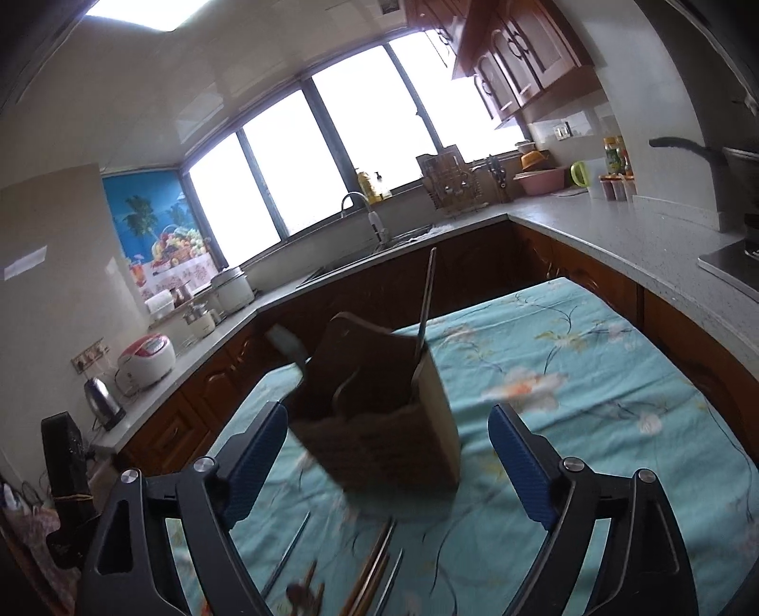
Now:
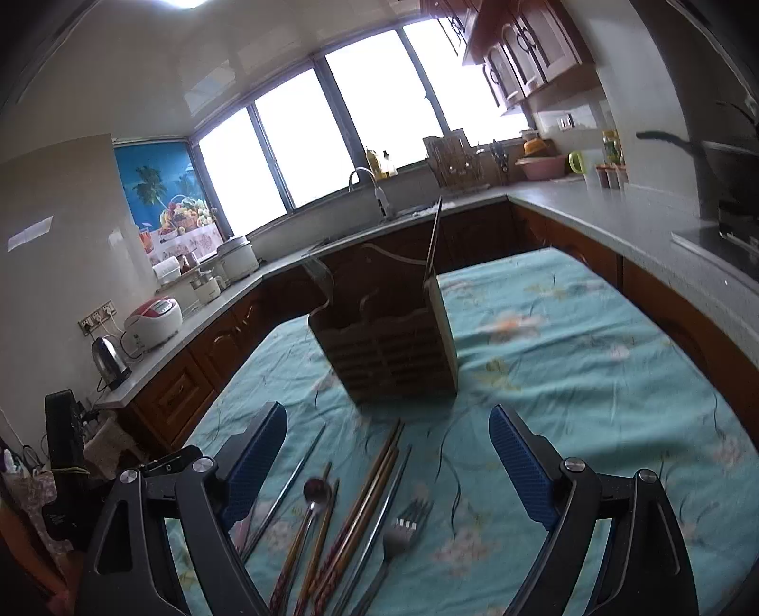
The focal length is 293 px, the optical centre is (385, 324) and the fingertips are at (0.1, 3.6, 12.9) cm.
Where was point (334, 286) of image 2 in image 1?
[308, 363]
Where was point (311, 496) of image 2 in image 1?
[294, 600]
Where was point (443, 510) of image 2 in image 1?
out of view
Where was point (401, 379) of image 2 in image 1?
[392, 473]
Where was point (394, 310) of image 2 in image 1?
[377, 402]
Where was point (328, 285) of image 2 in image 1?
[300, 362]
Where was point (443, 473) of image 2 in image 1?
[438, 587]
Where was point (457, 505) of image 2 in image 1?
out of view
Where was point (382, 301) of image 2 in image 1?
[362, 390]
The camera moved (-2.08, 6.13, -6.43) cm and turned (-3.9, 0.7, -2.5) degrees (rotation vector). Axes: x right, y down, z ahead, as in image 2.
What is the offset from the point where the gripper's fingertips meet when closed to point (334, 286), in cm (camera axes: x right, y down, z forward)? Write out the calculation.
Match in image 1: (308, 363)
Lens distortion: small
Without the rotation = (308, 363) rotated by (3.9, -0.7, 2.5) degrees = (303, 340)
Shift in y = 340 − 286 = 54 px
Pixels from centre = 340 − 324 = 16 px
Depth = (focal length × move down − pixels from centre × move ahead) / shift = (293 × 6.13 − 16 × (-6.43)) / 54 = (1796.09 − (-102.88)) / 54 = 1898.97 / 54 = 35.2 cm
Right of the camera ≈ -6.2 cm
Down from the camera ≈ -4.7 cm
From the fingertips = (right, down, depth) − fingertips = (-6.2, -4.7, 35.2) − (0.1, 3.6, 12.9) = (-6.3, -8.3, 22.3) cm
Between the fingers? no
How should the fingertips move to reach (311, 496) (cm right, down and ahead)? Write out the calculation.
Match in image 1: (294, 600)
Lens distortion: too large to triangulate
Depth ≈ 23.3 cm
Right of the camera ≈ -6.9 cm
Down from the camera ≈ 16.1 cm
From the fingertips = (right, down, depth) − fingertips = (-6.9, 16.1, 23.3) − (0.1, 3.6, 12.9) = (-7.0, 12.5, 10.4) cm
Between the fingers? no
